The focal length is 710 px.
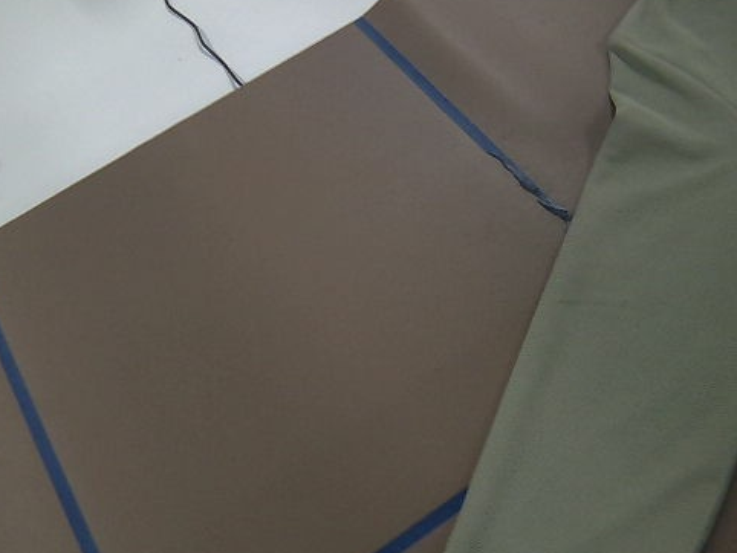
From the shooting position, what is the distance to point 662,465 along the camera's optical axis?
17.52 inches

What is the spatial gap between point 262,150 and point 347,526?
0.315 metres

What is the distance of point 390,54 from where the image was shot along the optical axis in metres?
0.633

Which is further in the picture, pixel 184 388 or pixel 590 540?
pixel 184 388

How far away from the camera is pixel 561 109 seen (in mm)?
584

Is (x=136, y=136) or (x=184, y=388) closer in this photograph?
(x=184, y=388)

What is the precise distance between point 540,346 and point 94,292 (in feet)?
1.117

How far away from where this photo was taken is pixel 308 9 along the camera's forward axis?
821 millimetres

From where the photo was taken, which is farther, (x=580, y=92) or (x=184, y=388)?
(x=580, y=92)

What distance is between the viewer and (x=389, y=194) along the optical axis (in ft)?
1.851

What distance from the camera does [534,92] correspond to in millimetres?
594

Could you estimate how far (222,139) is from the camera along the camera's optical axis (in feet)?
2.000

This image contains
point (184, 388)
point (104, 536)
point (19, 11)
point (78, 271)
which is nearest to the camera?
point (104, 536)

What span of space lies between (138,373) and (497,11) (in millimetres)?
436

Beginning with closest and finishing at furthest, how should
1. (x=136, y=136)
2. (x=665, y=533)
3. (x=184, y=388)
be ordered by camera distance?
(x=665, y=533), (x=184, y=388), (x=136, y=136)

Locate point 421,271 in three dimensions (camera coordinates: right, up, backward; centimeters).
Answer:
(3.9, 0.4, -52.9)

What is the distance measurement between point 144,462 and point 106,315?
124 mm

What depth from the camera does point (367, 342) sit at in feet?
1.663

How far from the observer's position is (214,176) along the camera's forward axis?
592mm

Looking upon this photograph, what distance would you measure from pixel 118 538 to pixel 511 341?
11.64 inches

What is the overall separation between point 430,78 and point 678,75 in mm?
198

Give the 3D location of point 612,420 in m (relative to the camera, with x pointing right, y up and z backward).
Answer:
(0.158, -0.094, -0.462)

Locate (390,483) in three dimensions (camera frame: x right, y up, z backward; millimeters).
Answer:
(14, -135, -458)
